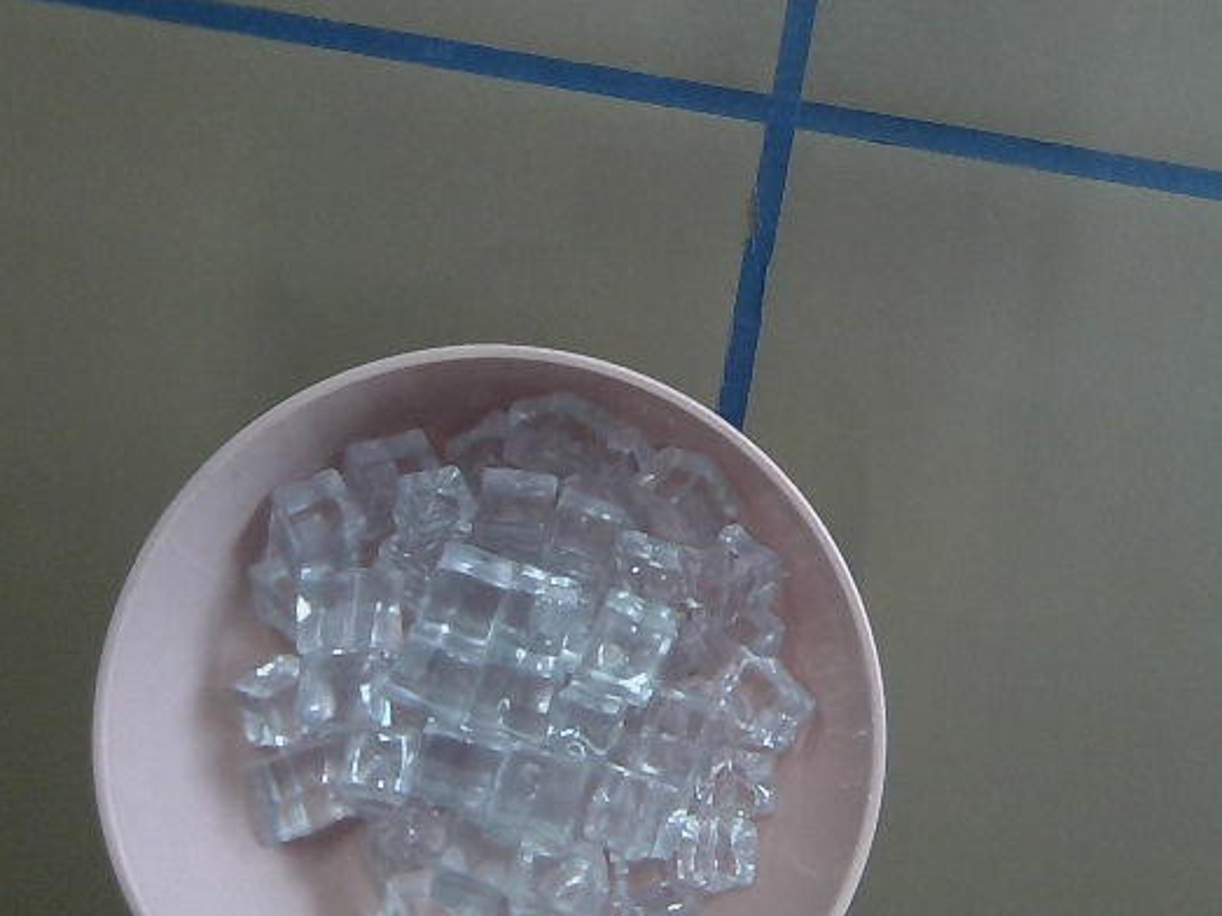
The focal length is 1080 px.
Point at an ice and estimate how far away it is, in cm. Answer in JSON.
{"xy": [267, 690], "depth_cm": 31.8}
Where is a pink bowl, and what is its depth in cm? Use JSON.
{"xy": [195, 870], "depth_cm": 29.3}
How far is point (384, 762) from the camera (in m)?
0.31
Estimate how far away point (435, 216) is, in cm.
37.3
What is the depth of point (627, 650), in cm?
31.4
